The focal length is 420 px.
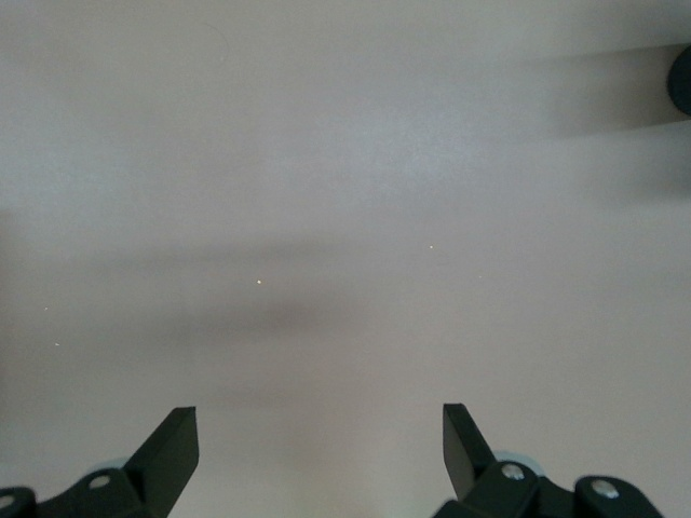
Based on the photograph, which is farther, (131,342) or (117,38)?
(131,342)

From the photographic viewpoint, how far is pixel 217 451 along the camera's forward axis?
2.089ft

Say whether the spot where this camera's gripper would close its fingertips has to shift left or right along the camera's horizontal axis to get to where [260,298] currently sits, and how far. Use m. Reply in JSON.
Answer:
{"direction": "left", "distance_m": 0.114}

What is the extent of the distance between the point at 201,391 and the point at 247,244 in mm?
234

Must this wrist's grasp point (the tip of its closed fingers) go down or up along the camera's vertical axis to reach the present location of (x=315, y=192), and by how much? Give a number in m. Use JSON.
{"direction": "up", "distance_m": 0.152}

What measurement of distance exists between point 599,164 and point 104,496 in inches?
25.13

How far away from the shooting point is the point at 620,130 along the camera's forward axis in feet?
1.814

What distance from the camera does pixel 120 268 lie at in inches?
23.19

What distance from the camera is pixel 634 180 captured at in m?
0.564

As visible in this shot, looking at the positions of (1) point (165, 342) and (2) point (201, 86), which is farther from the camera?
(1) point (165, 342)

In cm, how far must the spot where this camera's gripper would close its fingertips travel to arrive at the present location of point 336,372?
46.2

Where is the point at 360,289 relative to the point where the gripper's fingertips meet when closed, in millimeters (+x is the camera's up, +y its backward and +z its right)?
(19, -428, 28)

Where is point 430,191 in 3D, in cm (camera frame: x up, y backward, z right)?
(9.4, -56.8, 11.1)

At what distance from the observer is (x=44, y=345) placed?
1.999ft

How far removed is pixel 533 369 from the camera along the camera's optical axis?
61.1cm

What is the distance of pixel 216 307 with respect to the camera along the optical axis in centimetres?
59.8

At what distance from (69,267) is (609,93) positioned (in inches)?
30.59

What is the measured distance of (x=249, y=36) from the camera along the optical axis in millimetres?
537

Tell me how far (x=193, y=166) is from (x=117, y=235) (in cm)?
14.8

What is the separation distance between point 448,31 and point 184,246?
1.493ft

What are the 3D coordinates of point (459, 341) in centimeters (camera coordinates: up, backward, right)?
(-11.7, -60.4, 16.1)

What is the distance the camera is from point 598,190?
566 mm

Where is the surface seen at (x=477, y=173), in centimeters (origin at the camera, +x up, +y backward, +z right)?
(11.8, -56.4, 17.5)

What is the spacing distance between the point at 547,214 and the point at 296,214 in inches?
13.62
